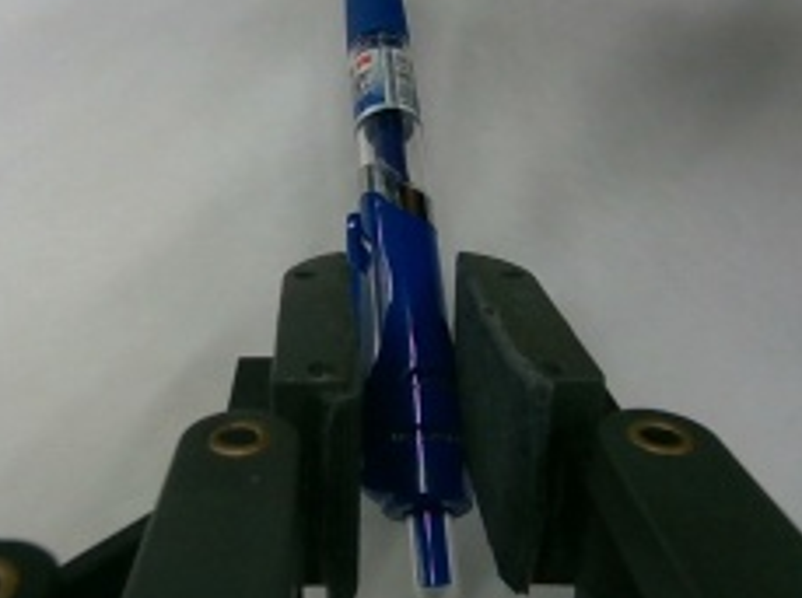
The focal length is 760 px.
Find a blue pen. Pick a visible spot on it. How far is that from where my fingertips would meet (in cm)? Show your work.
Where the fingertips would meet: pixel (403, 316), depth ≈ 11.4 cm
Blue pen: pixel (415, 480), depth ≈ 8.7 cm
Ahead = object depth − fingertip depth = 8.7 − 11.4 = -2.7 cm
Right of the fingertips ≈ -0.1 cm
Down from the fingertips ≈ 1.7 cm
Straight-line distance = √(ahead² + right² + down²) = √((-2.7)² + (-0.1)² + 1.7²) = 3.2 cm
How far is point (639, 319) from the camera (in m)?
0.137
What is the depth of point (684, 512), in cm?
6.1
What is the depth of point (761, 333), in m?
0.135
